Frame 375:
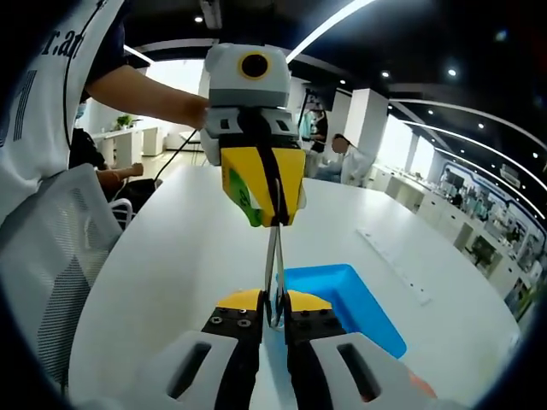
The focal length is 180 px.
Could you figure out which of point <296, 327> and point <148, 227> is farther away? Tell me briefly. The farther one is point <148, 227>.
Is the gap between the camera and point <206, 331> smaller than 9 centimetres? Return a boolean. True
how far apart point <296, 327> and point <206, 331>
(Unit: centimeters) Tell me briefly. roughly 4 centimetres
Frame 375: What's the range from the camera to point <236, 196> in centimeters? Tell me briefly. About 10 centimetres from the camera.
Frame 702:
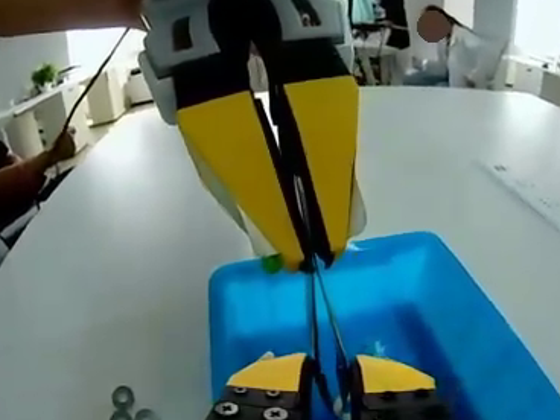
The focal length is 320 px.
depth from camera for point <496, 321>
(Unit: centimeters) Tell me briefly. I'd say 11 centimetres.
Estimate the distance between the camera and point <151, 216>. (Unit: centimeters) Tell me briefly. Roughly 30 centimetres from the viewpoint.
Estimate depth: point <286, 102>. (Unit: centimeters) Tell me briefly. I'd say 8 centimetres.
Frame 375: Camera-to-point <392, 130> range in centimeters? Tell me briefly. The camera is 382 centimetres from point <392, 130>.
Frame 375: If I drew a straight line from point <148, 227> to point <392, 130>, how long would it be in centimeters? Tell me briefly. Estimated: 538 centimetres.
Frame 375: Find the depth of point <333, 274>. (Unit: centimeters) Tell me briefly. Roughly 25 centimetres from the viewpoint.
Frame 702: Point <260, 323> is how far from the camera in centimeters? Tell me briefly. Around 17 centimetres.
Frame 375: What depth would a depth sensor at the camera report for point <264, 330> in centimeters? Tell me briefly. Close to 18 centimetres.
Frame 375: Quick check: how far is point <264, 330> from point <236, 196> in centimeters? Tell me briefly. I get 18 centimetres.
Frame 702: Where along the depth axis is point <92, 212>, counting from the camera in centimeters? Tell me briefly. Somewhere near 32 centimetres.
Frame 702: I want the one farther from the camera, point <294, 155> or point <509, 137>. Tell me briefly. Point <509, 137> is more distant.
